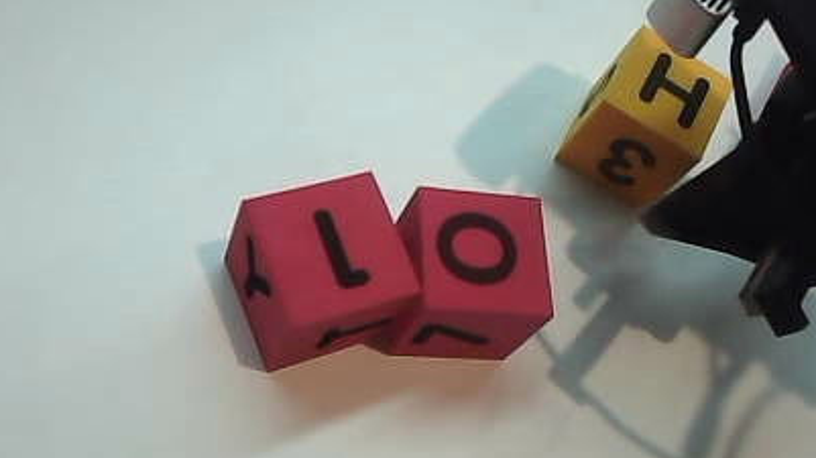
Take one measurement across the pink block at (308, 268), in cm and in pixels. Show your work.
True size ≈ 6.4 cm
Edge pixels: (239, 295), (397, 235)
Apparent size = √((397 - 239)² + (295 - 235)²) = 169 px
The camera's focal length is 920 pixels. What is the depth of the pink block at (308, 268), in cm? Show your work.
Depth = focal length × true size / apparent size = 920 × 6.4 / 169 = 34.8 cm
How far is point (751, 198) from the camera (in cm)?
35.0
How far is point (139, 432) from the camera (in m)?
0.327
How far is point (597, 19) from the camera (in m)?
0.474
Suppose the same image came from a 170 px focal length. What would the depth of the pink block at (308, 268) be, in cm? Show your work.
Depth = focal length × true size / apparent size = 170 × 6.4 / 169 = 6.4 cm
